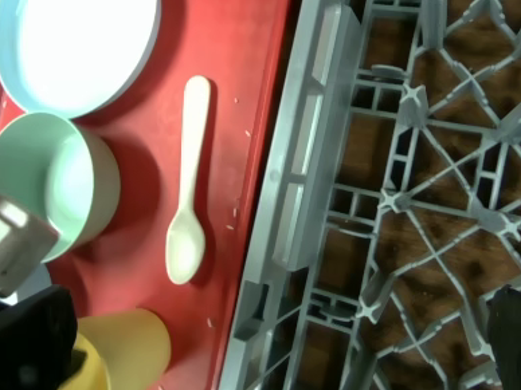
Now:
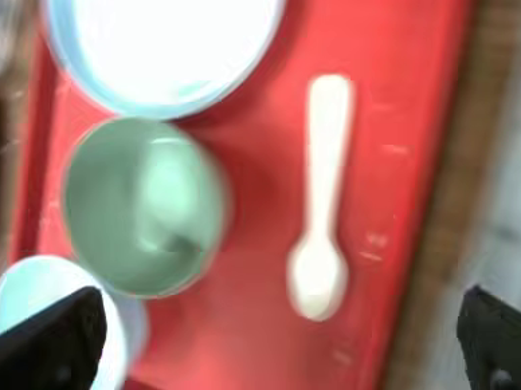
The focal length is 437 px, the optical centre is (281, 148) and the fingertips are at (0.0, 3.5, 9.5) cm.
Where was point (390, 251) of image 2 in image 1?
[240, 220]
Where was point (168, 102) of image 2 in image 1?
[77, 107]
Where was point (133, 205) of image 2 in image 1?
[44, 193]
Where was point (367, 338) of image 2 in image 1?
[225, 301]
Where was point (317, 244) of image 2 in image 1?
[183, 218]
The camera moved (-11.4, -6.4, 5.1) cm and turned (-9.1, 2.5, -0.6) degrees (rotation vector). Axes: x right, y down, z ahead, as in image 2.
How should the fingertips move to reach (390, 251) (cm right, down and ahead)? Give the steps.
Match in image 1: (240, 220)
Lens distortion: small
Without the rotation = (240, 220) rotated by (9.1, -2.5, 0.6) degrees = (221, 150)
Shift in x = 221 - 390 = -169 px
Pixels from centre = 221 - 281 = -60 px
Depth = (focal length * move right - pixels from centre * move ahead) / shift = (437 * (-11.4) - (-60) * 5.1) / (-169) = (-4981.8 - (-306)) / (-169) = -4675.8 / (-169) = 27.7 cm
Right of the camera = (x - centre x) * depth / focal length = (390 - 281) * 27.7 / 437 = 6.9 cm
Down from the camera = (y - centre y) * depth / focal length = (251 - 148) * 27.7 / 437 = 6.5 cm
Offset = (right, down, depth) - fingertips = (6.9, 6.5, 27.7) - (0.0, 3.5, 9.5) = (6.9, 3.0, 18.2) cm
Between the fingers? no
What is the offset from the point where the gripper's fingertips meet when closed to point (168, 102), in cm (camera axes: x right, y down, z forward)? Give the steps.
Match in image 1: (77, 107)
Lens distortion: small
Without the rotation = (77, 107) rotated by (9.1, -2.5, 0.6) degrees = (48, 31)
Shift in x = 48 - 168 = -120 px
Pixels from centre = 48 - 281 = -233 px
Depth = (focal length * move right - pixels from centre * move ahead) / shift = (437 * (-11.4) - (-233) * 5.1) / (-120) = (-4981.8 - (-1188.3)) / (-120) = -3793.5 / (-120) = 31.6 cm
Right of the camera = (x - centre x) * depth / focal length = (168 - 281) * 31.6 / 437 = -8.2 cm
Down from the camera = (y - centre y) * depth / focal length = (102 - 148) * 31.6 / 437 = -3.3 cm
Offset = (right, down, depth) - fingertips = (-8.2, -3.3, 31.6) - (0.0, 3.5, 9.5) = (-8.2, -6.8, 22.1) cm
Between the fingers? no
